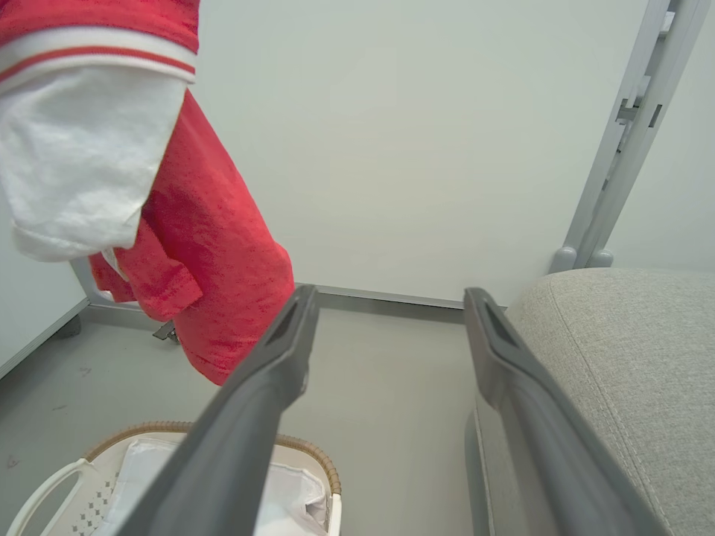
How do pixel 692,421 and pixel 103,494 compare, which is closer to the camera? Tell me briefly.
=> Between pixel 692,421 and pixel 103,494, the lens is nearest to pixel 692,421.
Estimate how far from the lens pixel 17,315 is. Use cm. Tell me briefly.
=> In camera coordinates, pixel 17,315 has a depth of 61.6 cm.
depth of pixel 339,74
Use cm. Tell me briefly.
=> Pixel 339,74 appears at a camera distance of 58.9 cm.
Estimate the real-world distance between pixel 692,421 and pixel 570,447. Use cm. Tell me briefly.
=> Straight-line distance, pixel 692,421 to pixel 570,447: 27.8 cm.
Seen from the camera, which is farther off, pixel 570,447 or pixel 79,357? Tell me briefly.
=> As for pixel 570,447 and pixel 79,357, the farther away is pixel 79,357.
If I'm looking through this camera, how far away is pixel 498,394, in cm? Tell me briefly.
=> From where the picture was taken, pixel 498,394 is about 8.0 cm away.
